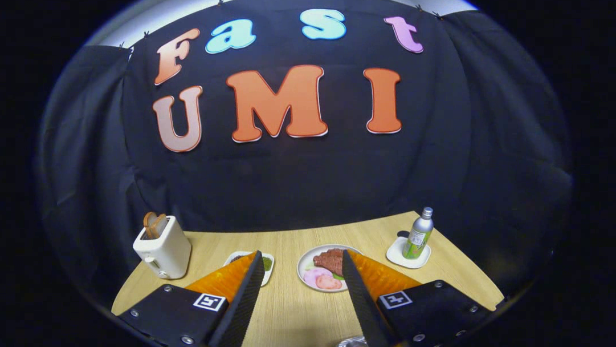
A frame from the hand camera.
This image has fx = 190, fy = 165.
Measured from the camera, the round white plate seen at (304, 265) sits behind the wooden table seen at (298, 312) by 7in.
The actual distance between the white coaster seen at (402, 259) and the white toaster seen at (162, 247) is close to 28in.
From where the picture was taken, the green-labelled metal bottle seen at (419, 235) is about 17in away.
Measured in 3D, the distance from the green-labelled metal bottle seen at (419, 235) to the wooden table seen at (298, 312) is 15in.
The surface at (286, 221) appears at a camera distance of 32in.
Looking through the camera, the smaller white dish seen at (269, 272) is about 18in away.
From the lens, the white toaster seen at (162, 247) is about 14in away.
